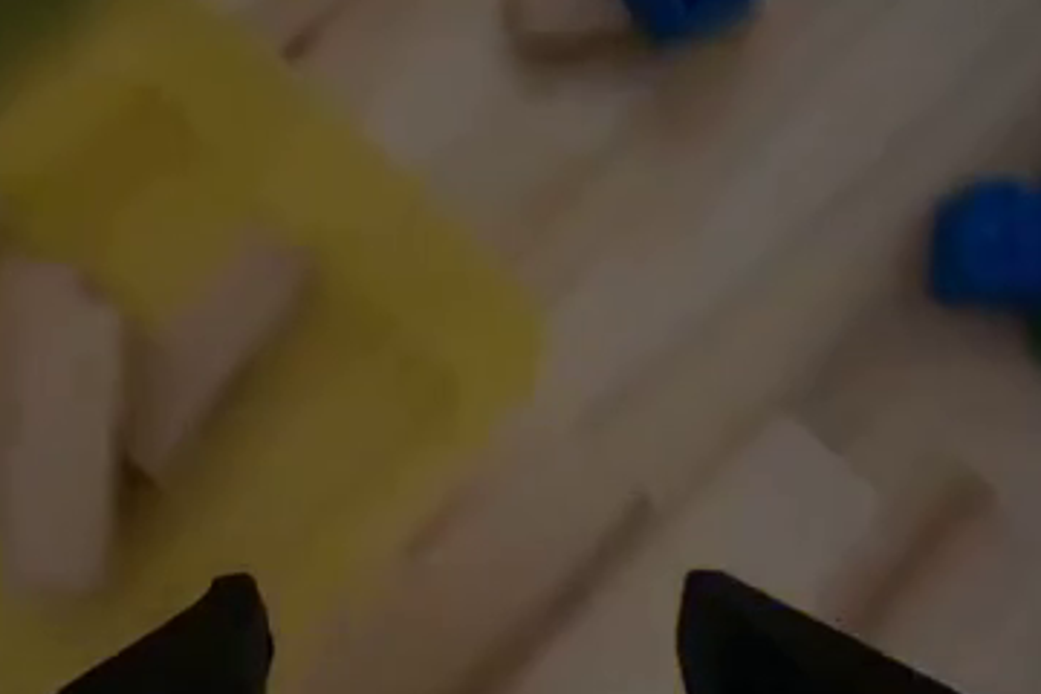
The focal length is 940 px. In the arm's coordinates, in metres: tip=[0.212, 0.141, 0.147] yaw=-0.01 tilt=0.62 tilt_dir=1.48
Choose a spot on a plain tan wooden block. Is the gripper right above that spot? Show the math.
Plain tan wooden block: pixel (53, 420)
Spot straight below the gripper: (410, 688)
Offset right in the image ≈ -0.096 m
Offset up in the image ≈ 0.067 m
Image right, in the arm's axes = (cos(yaw), sin(yaw)) = (cos(-0.01), sin(-0.01)) = (1.000, -0.010)
Image up, in the arm's axes = (-sin(yaw), cos(yaw)) = (0.010, 1.000)
Move = offset right × image right + offset up × image up = -0.096 × (1.000, -0.010) + 0.067 × (0.010, 1.000) = (-0.095, 0.068) m
New position = tip + move = (0.212, 0.141) + (-0.095, 0.068) = (0.117, 0.209) m
Length of the move = √((-0.095)² + 0.068²) = 0.117 m
Lined up (within 0.02 m)? 0.117 ≥ 0.02, so no
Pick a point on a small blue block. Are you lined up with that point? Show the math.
Small blue block: pixel (1010, 229)
Spot straight below the gripper: (410, 688)
Offset right in the image ≈ 0.174 m
Offset up in the image ≈ 0.130 m
Image right, in the arm's axes = (cos(yaw), sin(yaw)) = (cos(-0.01), sin(-0.01)) = (1.000, -0.010)
Image up, in the arm's axes = (-sin(yaw), cos(yaw)) = (0.010, 1.000)
Move = offset right × image right + offset up × image up = 0.174 × (1.000, -0.010) + 0.130 × (0.010, 1.000) = (0.175, 0.128) m
New position = tip + move = (0.212, 0.141) + (0.175, 0.128) = (0.387, 0.269) m
Length of the move = √(0.175² + 0.128²) = 0.217 m
Lined up (within 0.02 m)? 0.217 ≥ 0.02, so no
